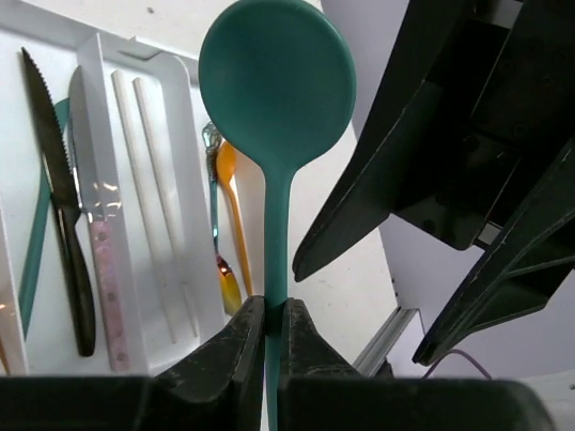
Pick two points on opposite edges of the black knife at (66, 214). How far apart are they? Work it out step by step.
Real span: about 20.6 cm
Endpoints: (38, 68), (93, 352)
Span in the image = sqrt((93 - 38)^2 + (352 - 68)^2) = 289 px
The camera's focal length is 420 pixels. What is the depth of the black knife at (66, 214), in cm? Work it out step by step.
Depth = focal length * real span / span in the image = 420 * 20.6 / 289 = 29.9 cm
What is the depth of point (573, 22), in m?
0.137
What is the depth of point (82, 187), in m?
0.312
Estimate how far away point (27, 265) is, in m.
0.275
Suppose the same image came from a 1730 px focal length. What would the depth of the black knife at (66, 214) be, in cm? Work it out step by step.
Depth = focal length * real span / span in the image = 1730 * 20.6 / 289 = 123.3 cm
